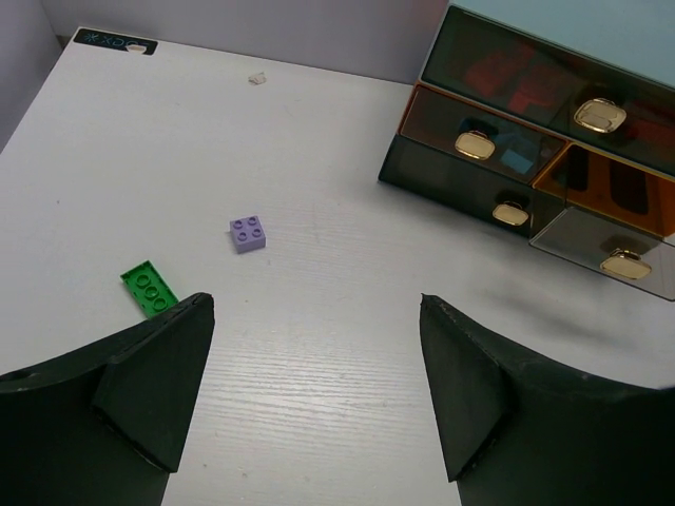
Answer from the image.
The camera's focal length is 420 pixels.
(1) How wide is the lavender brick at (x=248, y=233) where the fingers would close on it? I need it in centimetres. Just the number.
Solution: 3.5
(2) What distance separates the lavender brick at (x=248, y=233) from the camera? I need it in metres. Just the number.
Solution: 0.451
